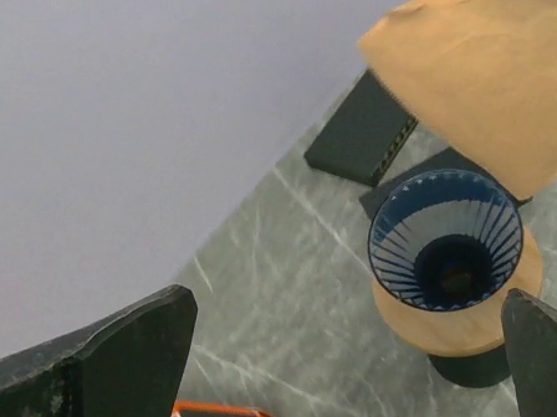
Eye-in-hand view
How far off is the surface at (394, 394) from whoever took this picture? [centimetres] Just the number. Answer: 47.4
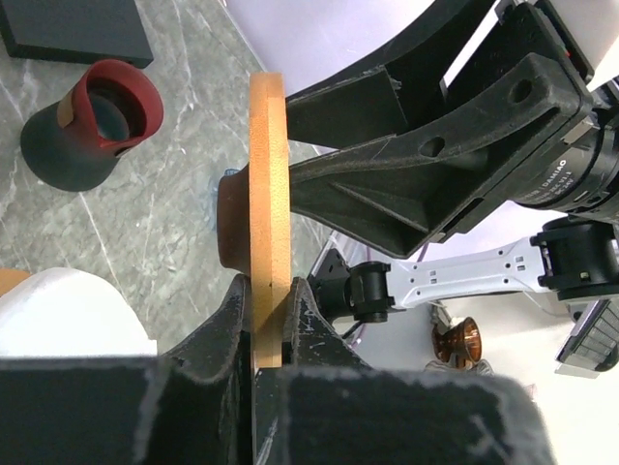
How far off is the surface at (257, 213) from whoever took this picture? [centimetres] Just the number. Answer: 12.2
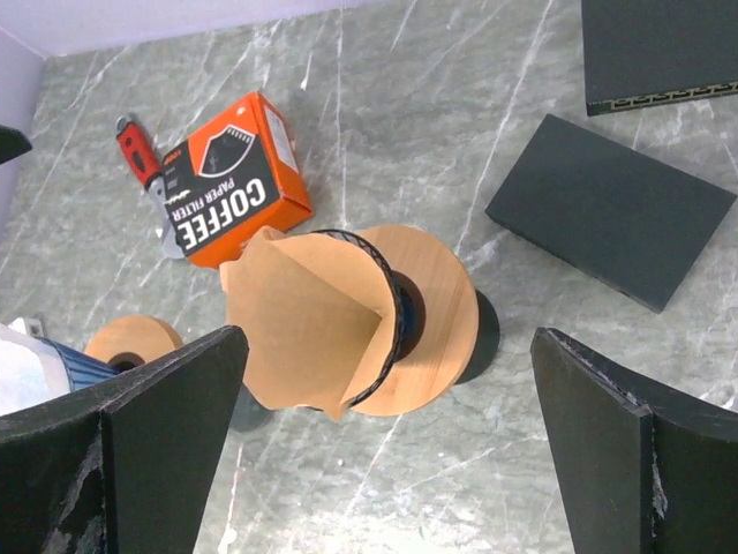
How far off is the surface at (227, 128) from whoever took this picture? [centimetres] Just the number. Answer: 53.0
